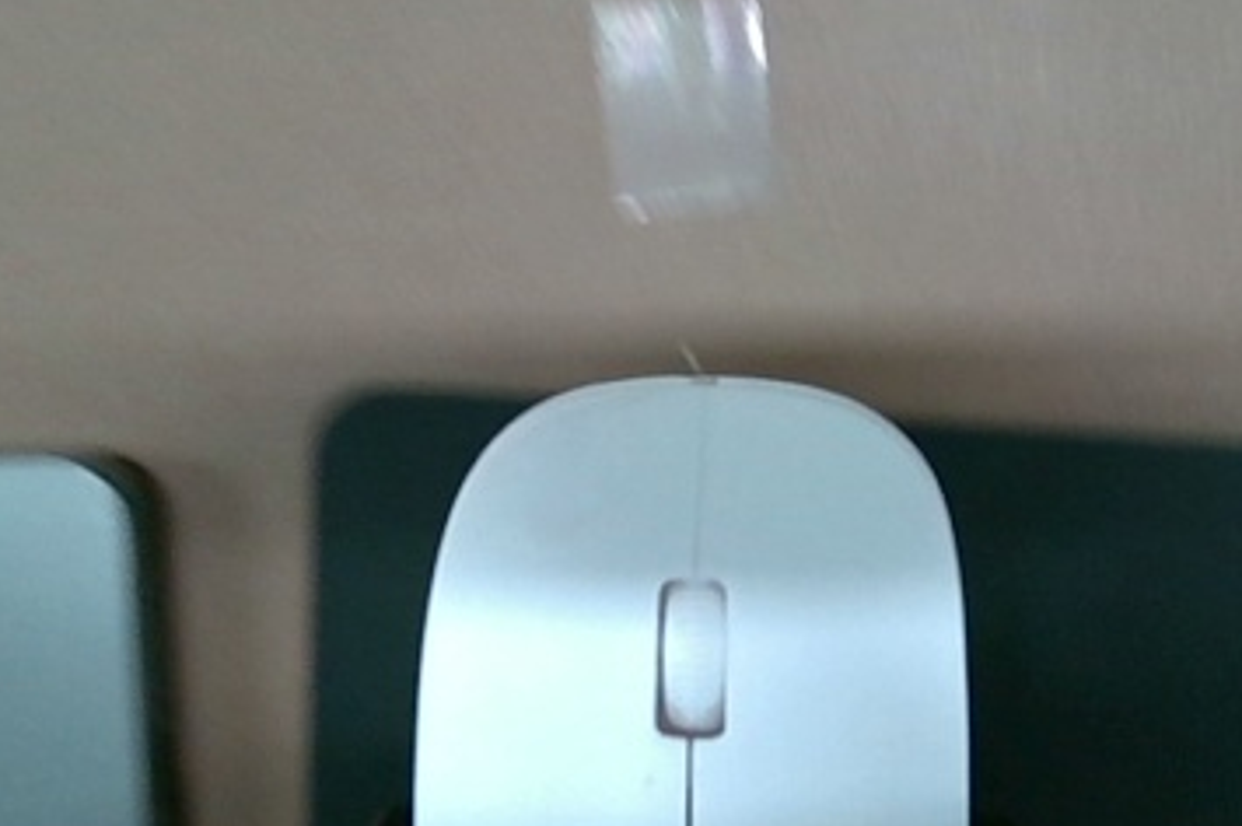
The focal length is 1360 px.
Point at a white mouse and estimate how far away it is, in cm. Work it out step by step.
Location: (694, 799)
Opposite edges: (414, 787), (967, 782)
Size in the image = √((967 − 414)² + (787 − 782)²) = 553 px
Real size ≈ 5.6 cm
Depth = focal length × real size / size in the image = 1360 × 5.6 / 553 = 13.8 cm
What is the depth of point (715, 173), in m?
0.198
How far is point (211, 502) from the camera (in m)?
0.206
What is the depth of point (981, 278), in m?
0.199
